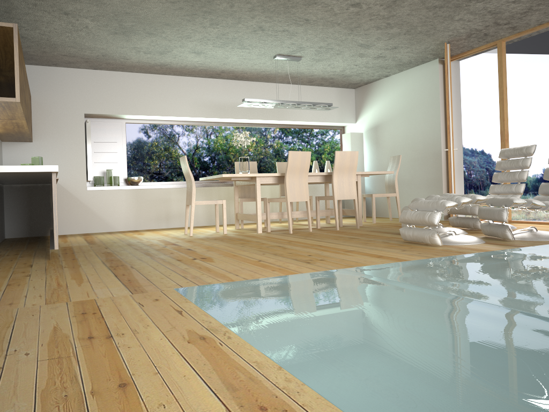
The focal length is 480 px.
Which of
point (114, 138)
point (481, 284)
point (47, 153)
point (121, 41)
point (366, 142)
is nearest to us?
point (481, 284)

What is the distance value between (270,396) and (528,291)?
162cm

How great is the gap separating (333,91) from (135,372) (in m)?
8.08

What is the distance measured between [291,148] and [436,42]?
346cm

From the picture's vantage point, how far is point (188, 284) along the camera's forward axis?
2.76 meters

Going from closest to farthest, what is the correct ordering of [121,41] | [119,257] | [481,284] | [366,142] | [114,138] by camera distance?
[481,284] < [119,257] < [121,41] < [114,138] < [366,142]

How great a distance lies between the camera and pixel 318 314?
1978 mm

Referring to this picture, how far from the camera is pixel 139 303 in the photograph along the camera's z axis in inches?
90.2

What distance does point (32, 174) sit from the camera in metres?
4.23

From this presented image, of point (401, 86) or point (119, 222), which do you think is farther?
point (401, 86)

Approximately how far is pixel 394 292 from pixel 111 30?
465 cm

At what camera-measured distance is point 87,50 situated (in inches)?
244

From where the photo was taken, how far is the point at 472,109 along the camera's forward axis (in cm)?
2116

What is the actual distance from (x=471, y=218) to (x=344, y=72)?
3471mm

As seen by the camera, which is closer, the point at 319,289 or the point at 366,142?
the point at 319,289

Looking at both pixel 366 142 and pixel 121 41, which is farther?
pixel 366 142

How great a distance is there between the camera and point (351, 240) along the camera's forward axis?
481cm

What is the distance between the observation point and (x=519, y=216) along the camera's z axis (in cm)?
619

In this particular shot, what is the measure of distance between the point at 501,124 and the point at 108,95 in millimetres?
5659

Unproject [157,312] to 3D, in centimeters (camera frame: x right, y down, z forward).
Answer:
(-52, 54, 211)

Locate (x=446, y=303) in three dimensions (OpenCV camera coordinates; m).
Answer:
(0.75, 0.49, 2.08)

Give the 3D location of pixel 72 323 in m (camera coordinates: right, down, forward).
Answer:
(-0.84, 0.55, 1.97)

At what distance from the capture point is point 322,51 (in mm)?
6625
